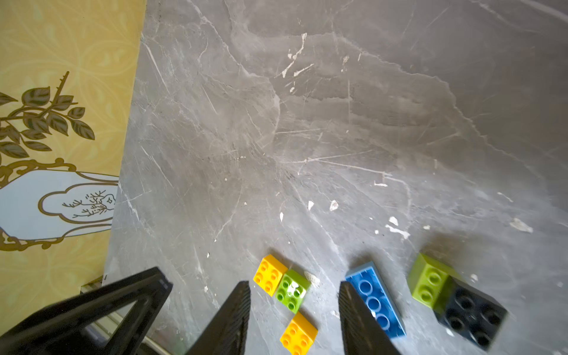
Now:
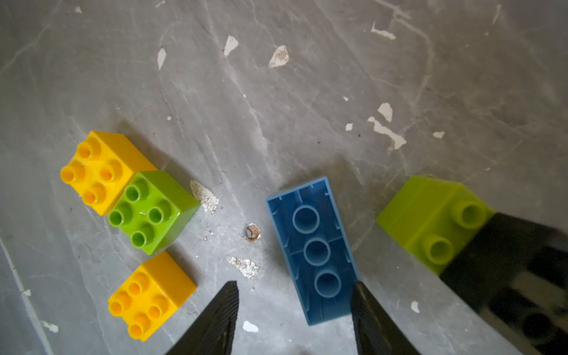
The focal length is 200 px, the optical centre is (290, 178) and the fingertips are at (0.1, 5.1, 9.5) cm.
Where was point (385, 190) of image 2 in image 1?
[407, 262]
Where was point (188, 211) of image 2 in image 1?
[308, 288]
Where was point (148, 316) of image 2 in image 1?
[300, 346]
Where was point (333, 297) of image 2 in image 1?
[387, 329]
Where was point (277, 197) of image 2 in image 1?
[348, 276]
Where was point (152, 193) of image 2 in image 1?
[292, 283]
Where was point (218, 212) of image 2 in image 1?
[320, 286]
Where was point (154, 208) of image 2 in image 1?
[295, 290]
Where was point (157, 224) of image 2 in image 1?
[297, 297]
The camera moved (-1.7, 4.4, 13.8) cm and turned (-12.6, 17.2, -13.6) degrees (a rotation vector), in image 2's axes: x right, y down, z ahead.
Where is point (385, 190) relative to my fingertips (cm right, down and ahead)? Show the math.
Match in image 1: (407, 262)
Lens distortion: small
Without the rotation = (407, 262) rotated by (12.6, -17.2, 13.6) degrees = (318, 223)
Parallax in x = 318 - 385 = -67 px
Pixels from centre = 318 - 290 = 28 px
Depth = (focal length · move right - pixels from centre · move ahead) / parallax = (200 · (-1.7) - 28 · 13.8) / (-67) = (-340 - 386.4) / (-67) = -726.4 / (-67) = 10.8 cm
Right of the camera = (x - centre x) · depth / focal length = (385 - 290) · 10.8 / 200 = 5.1 cm
Down from the camera = (y - centre y) · depth / focal length = (190 - 178) · 10.8 / 200 = 0.6 cm
From the fingertips = (right, down, depth) - fingertips = (5.1, 0.6, 10.8) - (0.1, 5.1, 9.5) = (5.0, -4.5, 1.3) cm
If I closed now, would that point be between the fingertips? no
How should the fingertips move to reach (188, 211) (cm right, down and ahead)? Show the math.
Match in image 1: (308, 288)
Lens distortion: small, but non-square pixels can throw off triangulation
Depth by eye ≈ 11.4 cm
Right of the camera ≈ -5.8 cm
Down from the camera ≈ 1.7 cm
From the fingertips = (right, down, depth) - fingertips = (-5.8, 1.7, 11.4) - (0.1, 5.1, 9.5) = (-5.9, -3.4, 1.9) cm
If I closed now, would that point be between the fingertips? no
